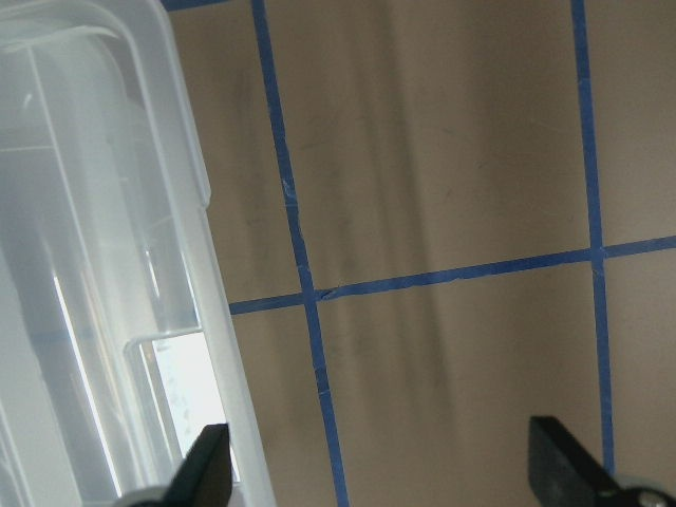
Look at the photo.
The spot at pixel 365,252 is 0.0 in above the table.
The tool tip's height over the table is 9.7 in.
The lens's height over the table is 15.5 in.
